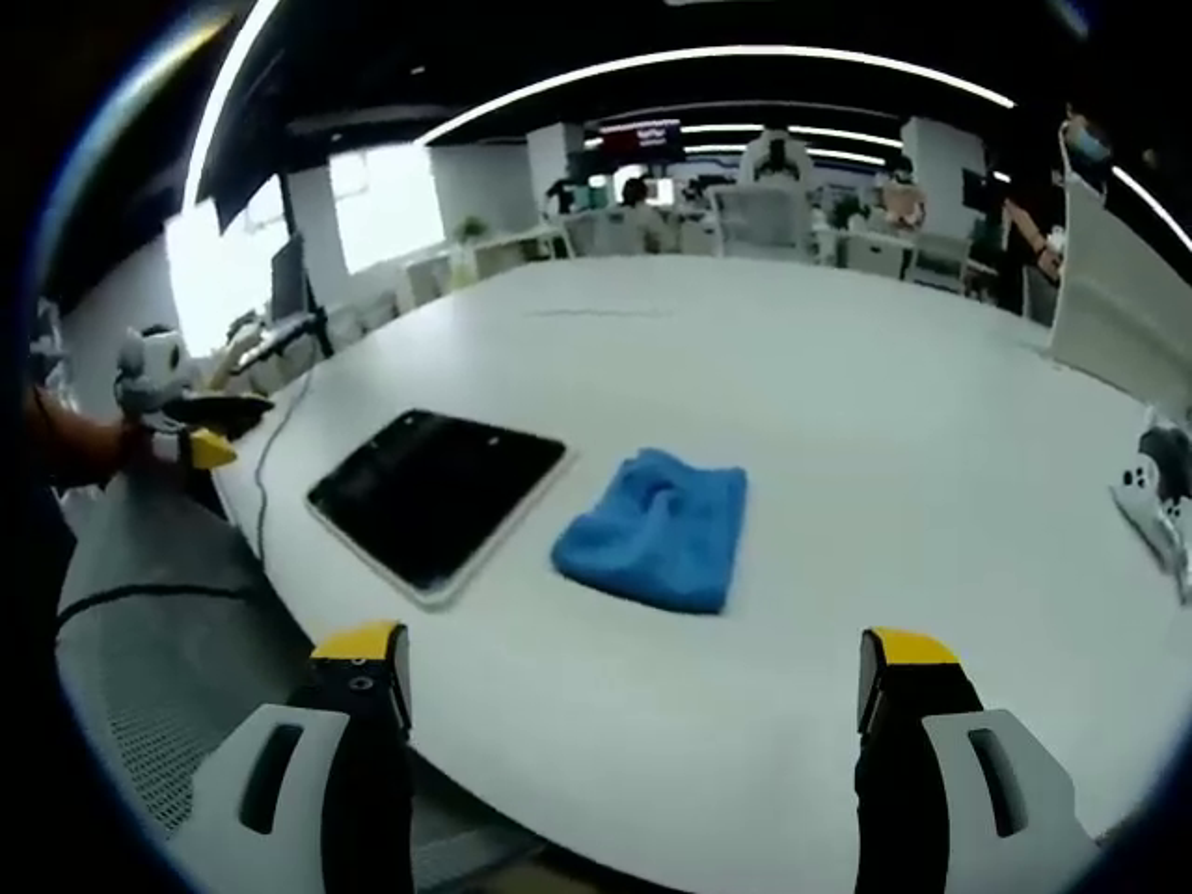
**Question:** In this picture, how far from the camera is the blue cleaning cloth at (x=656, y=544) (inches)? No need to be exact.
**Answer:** 8 inches

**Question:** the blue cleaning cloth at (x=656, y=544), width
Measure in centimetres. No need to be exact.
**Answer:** 9 centimetres

